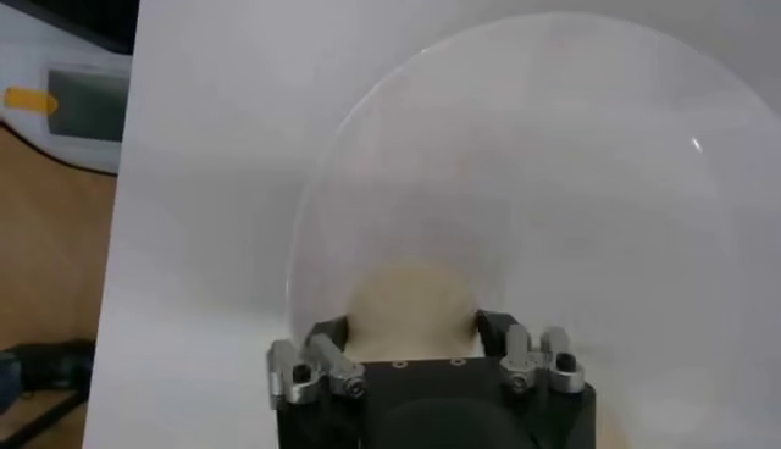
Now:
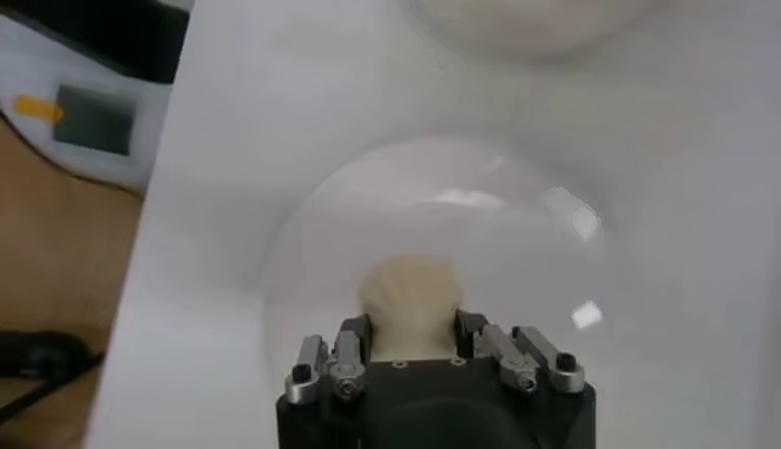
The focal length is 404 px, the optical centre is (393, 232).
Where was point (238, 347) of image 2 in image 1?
[263, 345]
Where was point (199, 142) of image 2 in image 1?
[181, 66]
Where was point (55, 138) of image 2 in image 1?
[52, 132]
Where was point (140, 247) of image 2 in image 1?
[117, 218]
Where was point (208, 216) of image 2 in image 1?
[203, 168]
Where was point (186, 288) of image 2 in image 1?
[184, 270]
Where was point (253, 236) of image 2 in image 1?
[268, 189]
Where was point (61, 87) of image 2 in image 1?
[51, 73]
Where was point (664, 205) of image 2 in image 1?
out of view
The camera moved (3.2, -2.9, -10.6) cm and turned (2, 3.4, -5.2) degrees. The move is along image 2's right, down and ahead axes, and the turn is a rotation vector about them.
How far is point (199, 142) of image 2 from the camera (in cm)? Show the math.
In image 1: (181, 66)
Lens distortion: small
With the camera's turn undone = (181, 66) rotated by (-2, -3.4, 5.2) degrees = (169, 57)
Disparity in y = 57 - 142 = -85 px
Pixels from centre = 57 - 232 = -175 px
Depth = (focal length · move down - pixels from centre · move ahead) / disparity = (404 · (-2.9) - (-175) · (-10.6)) / (-85) = (-1171.6 - 1855) / (-85) = -3026.6 / (-85) = 35.6 cm
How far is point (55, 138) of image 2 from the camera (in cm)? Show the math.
In image 1: (52, 132)
Lens distortion: small
With the camera's turn undone = (52, 132) rotated by (-2, -3.4, 5.2) degrees = (23, 109)
Disparity in x = 23 - 55 = -32 px
Pixels from centre = 23 - 393 = -370 px
Depth = (focal length · move right - pixels from centre · move ahead) / disparity = (404 · 3.2 - (-370) · (-10.6)) / (-32) = (1292.8 - 3922) / (-32) = -2629.2 / (-32) = 82.2 cm
